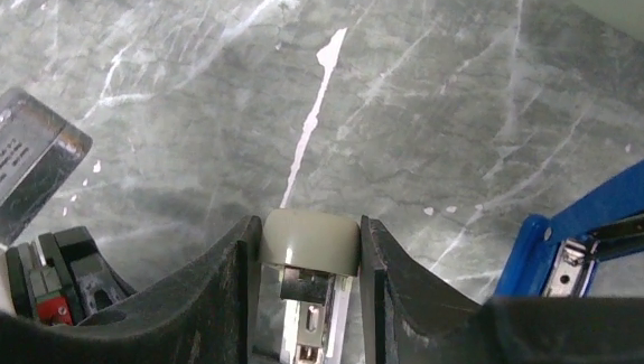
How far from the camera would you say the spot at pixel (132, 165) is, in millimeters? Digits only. 256
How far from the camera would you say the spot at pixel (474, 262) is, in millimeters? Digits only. 237
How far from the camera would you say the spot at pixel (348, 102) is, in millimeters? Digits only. 240
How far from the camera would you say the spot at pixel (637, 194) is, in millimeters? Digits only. 154
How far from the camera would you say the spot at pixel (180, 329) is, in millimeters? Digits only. 74
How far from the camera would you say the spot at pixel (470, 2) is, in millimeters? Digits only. 231
